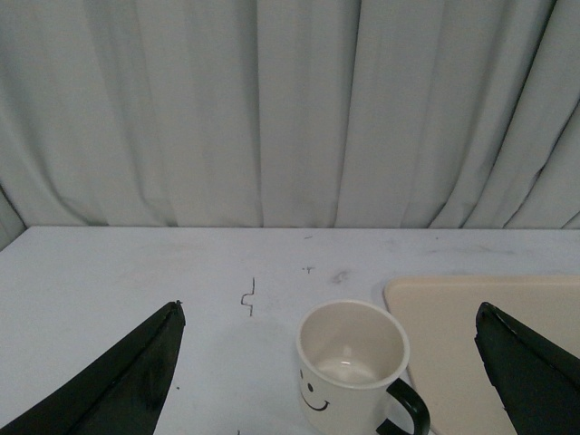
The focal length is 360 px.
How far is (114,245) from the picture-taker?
57.4 centimetres

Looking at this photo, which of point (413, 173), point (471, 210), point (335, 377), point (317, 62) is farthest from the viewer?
point (471, 210)

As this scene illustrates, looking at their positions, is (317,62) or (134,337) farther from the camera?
(317,62)

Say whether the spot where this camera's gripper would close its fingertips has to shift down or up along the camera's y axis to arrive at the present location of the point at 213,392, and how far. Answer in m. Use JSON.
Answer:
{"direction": "down", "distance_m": 0.147}

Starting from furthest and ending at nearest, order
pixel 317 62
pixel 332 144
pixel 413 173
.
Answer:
1. pixel 413 173
2. pixel 332 144
3. pixel 317 62

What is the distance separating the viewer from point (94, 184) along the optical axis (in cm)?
54.6

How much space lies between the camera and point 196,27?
16.40 inches

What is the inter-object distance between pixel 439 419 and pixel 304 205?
344mm

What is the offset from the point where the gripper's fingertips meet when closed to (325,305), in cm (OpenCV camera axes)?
(2.5, 5.7, 23.9)

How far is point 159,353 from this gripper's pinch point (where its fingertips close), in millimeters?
44

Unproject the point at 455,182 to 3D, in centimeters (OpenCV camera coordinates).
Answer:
(25.8, -6.3, 56.0)

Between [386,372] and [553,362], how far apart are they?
0.294 metres

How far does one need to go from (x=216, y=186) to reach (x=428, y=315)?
347 mm

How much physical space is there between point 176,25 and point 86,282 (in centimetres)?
35.5

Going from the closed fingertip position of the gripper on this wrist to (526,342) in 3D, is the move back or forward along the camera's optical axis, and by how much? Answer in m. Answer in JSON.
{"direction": "back", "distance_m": 0.021}

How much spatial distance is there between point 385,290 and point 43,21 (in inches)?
20.65

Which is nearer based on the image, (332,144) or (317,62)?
(317,62)

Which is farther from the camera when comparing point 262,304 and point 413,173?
point 413,173

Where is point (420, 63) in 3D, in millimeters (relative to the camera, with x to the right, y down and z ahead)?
(161, -195, 441)

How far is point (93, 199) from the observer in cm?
57.6

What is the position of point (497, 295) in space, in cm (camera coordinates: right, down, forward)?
(27.8, 9.7, 47.9)

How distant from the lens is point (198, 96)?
46.1 centimetres

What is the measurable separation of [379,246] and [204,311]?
0.288 m

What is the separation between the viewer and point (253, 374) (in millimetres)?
375

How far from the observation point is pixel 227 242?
583 mm

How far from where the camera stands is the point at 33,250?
1.848 ft

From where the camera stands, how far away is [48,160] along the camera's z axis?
531 mm
